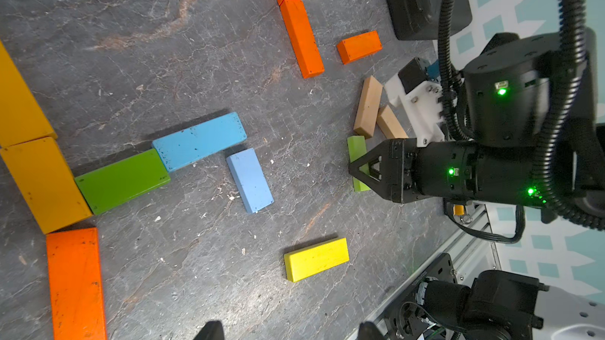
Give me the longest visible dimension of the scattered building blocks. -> approx. 8.4cm
